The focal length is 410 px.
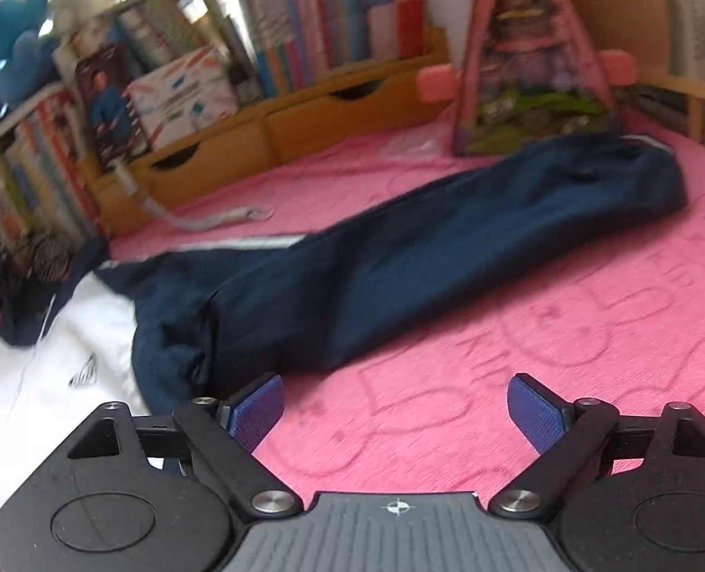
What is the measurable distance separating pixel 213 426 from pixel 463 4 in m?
0.484

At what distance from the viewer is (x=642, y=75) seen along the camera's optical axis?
1.036 feet

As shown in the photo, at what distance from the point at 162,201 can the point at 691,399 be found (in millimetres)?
552

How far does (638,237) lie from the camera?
22.9 cm

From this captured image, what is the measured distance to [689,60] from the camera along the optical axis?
26.6cm

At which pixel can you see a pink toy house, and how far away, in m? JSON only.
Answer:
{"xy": [532, 47], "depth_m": 0.308}

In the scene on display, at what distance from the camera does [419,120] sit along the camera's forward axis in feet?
1.624

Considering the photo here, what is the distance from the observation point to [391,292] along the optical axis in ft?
0.746

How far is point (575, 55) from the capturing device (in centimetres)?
29.5

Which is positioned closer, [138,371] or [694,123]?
[138,371]

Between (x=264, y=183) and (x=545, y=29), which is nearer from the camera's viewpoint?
(x=545, y=29)

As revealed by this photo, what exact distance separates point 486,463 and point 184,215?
43.2 cm

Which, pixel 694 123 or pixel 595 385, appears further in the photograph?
pixel 694 123

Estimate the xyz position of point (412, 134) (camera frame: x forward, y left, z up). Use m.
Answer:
(0.461, -0.067, 0.177)

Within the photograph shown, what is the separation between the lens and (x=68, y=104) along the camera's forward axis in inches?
16.96

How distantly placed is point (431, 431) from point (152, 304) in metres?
0.216

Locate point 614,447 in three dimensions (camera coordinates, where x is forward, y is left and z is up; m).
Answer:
(0.077, -0.059, -0.038)

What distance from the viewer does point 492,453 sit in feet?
0.518

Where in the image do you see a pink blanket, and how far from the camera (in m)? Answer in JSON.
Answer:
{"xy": [638, 298], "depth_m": 0.192}
